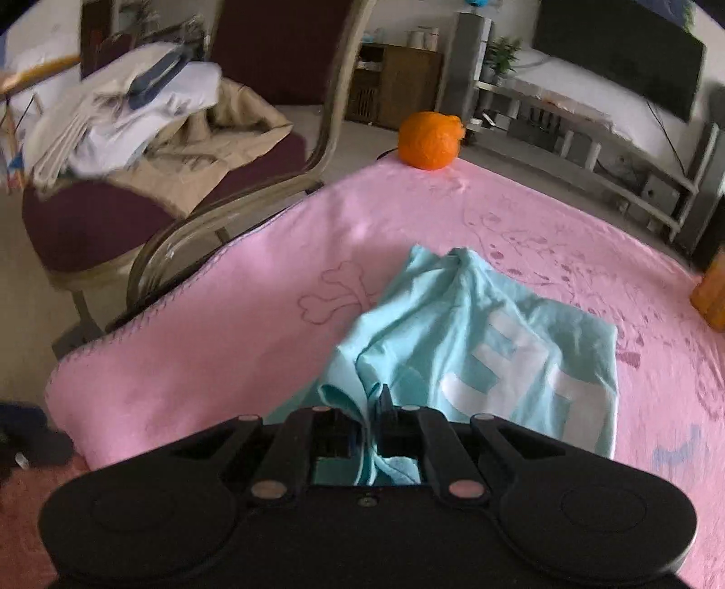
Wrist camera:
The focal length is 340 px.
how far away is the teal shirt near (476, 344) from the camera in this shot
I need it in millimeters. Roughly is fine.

The teal shirt near (476, 344) sits about 201mm away.

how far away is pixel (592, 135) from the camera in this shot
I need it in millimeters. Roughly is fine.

Pixel (592, 135) sits about 1578mm away.

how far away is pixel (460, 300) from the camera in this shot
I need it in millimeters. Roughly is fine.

Pixel (460, 300) sits about 216mm away.

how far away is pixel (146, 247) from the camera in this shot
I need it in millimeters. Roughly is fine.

Pixel (146, 247) sits about 258mm away.

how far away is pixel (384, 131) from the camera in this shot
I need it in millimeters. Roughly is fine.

Pixel (384, 131) sits about 2031mm away.

